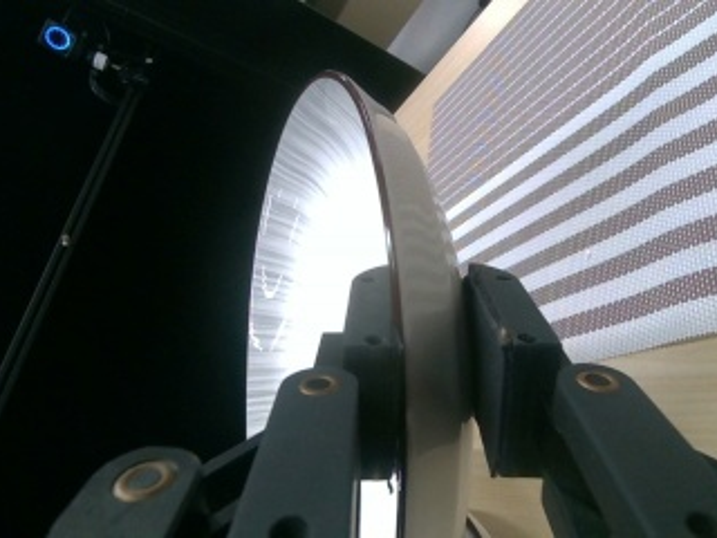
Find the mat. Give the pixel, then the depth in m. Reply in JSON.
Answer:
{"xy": [673, 178], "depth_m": 0.211}

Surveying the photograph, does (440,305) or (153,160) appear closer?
(440,305)

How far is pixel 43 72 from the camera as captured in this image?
1.303 m

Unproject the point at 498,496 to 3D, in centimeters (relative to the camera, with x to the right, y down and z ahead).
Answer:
(7.5, 12.2, 25.5)

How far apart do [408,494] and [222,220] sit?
145.9cm

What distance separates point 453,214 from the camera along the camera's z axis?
389mm

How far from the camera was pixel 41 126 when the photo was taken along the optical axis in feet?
4.255

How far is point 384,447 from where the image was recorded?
0.255ft

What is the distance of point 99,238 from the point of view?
132.5 cm

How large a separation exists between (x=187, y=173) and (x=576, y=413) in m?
1.498

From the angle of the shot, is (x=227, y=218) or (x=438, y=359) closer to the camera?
(x=438, y=359)

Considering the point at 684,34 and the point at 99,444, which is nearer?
the point at 684,34

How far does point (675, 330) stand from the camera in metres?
0.189

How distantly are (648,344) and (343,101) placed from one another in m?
0.160

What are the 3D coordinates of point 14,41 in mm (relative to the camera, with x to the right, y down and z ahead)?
(-869, -577, 1277)

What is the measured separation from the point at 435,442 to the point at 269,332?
0.544 ft

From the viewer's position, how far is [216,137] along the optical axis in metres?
1.470

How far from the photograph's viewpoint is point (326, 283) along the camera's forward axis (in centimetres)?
22.2
